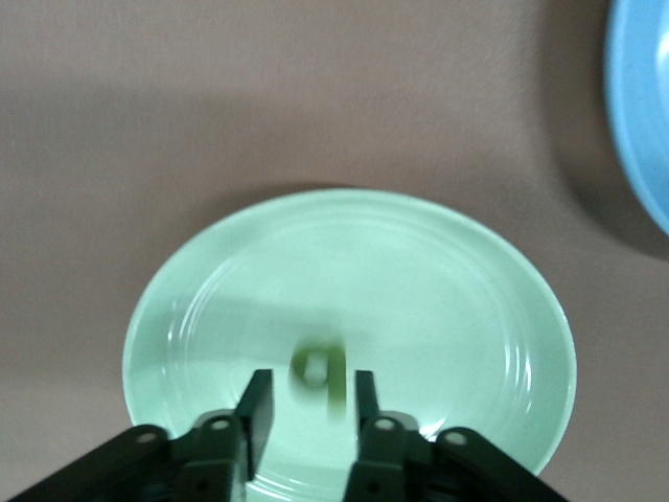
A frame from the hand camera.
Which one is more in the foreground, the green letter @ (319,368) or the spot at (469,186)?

spot at (469,186)

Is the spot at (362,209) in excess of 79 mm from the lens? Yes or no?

yes

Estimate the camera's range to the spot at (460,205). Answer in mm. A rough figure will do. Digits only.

171

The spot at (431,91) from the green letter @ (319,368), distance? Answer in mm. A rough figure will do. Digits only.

132

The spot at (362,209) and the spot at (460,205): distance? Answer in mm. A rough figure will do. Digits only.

46

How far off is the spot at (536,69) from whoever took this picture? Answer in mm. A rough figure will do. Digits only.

151

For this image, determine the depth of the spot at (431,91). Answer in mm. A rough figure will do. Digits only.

155

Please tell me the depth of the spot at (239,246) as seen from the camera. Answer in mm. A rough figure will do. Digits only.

167

